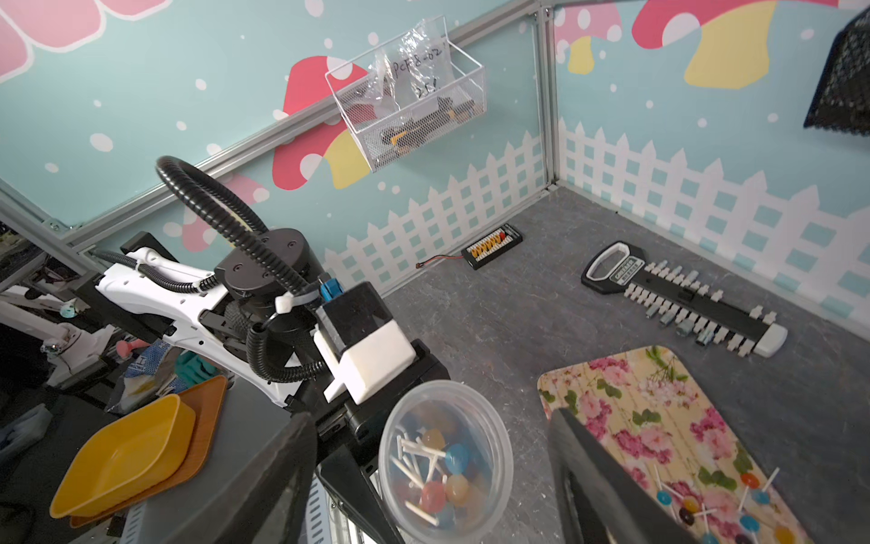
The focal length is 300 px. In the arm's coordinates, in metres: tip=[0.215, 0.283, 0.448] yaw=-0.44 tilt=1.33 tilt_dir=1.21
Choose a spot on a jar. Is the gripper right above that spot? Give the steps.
Jar: pixel (445, 459)
Spot straight below the gripper: (466, 487)
Error right in the image ≈ -0.007 m
Error up in the image ≈ 0.009 m
Image right, in the arm's axes = (cos(yaw), sin(yaw)) = (cos(-0.44), sin(-0.44)) = (0.905, -0.426)
Image up, in the arm's axes = (-sin(yaw), cos(yaw)) = (0.426, 0.905)
Move = error right × image right + error up × image up = -0.007 × (0.905, -0.426) + 0.009 × (0.426, 0.905) = (-0.003, 0.011) m
Goal = tip + move = (0.215, 0.283) + (-0.003, 0.011) = (0.212, 0.294) m
Length of the move = √((-0.003)² + 0.011²) = 0.011 m
Lined up (within 0.02 m)? 0.011 < 0.02, so yes
